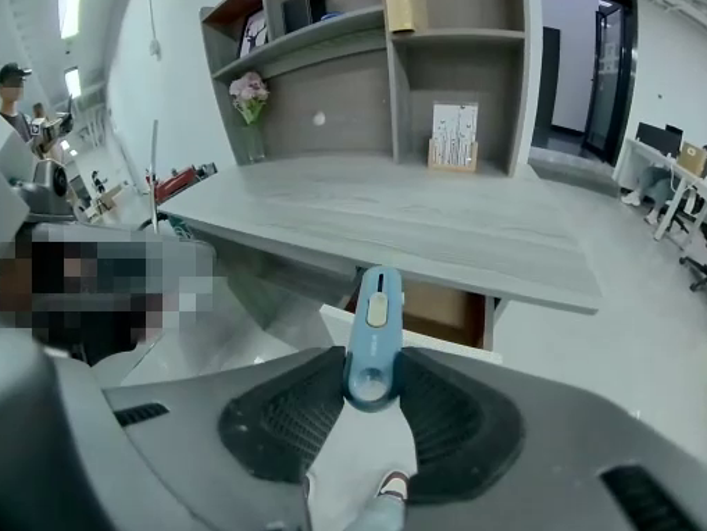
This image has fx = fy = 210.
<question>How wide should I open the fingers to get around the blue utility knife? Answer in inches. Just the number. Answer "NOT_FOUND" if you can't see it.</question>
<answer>1.3</answer>
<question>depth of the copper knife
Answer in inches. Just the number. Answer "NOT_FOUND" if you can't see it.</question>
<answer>NOT_FOUND</answer>
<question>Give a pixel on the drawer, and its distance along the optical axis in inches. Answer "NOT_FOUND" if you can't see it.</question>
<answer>[438, 310], 12.3 in</answer>
